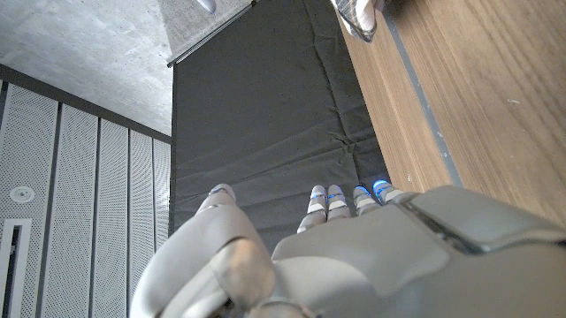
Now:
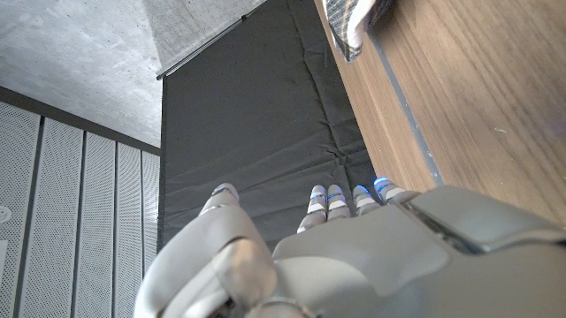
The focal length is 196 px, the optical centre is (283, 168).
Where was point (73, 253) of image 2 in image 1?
[91, 233]
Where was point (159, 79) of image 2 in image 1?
[169, 67]
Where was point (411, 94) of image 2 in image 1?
[424, 72]
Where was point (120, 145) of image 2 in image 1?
[133, 132]
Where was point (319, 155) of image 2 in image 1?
[327, 143]
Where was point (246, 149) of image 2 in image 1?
[254, 136]
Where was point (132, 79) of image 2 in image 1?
[143, 66]
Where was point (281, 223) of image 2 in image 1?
[288, 209]
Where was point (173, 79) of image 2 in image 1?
[183, 66]
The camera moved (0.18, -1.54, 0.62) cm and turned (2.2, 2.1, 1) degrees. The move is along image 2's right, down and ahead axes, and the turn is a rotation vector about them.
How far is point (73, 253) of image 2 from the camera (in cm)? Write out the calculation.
Same point in image 1: (91, 233)
Lens distortion: small, but non-square pixels can throw off triangulation
Depth by eye ≈ 106.1 cm
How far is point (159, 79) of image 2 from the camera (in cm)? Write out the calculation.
Same point in image 1: (169, 67)
Lens distortion: small, but non-square pixels can throw off triangulation
Depth by eye ≈ 111.8 cm
